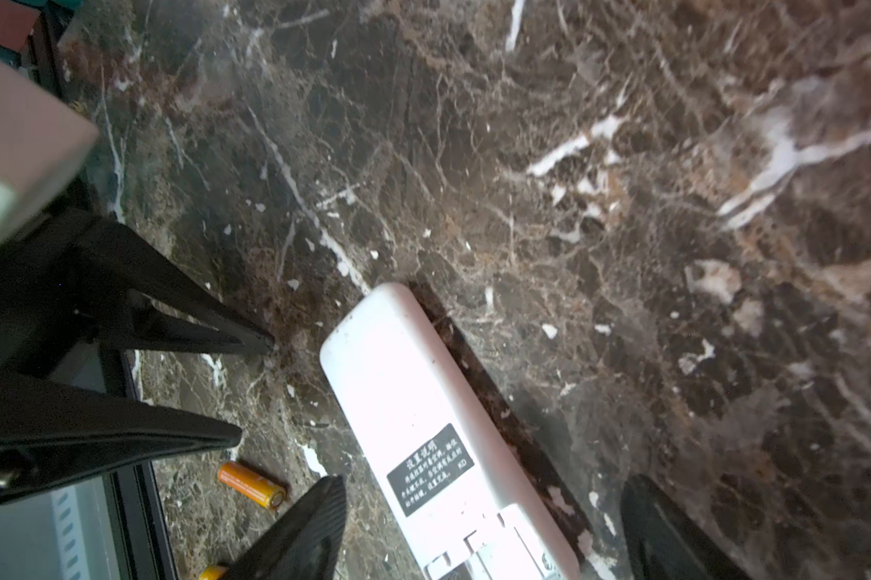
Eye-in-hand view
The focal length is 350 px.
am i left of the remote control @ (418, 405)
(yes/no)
No.
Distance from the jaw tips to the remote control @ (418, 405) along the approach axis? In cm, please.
About 4.4 cm.
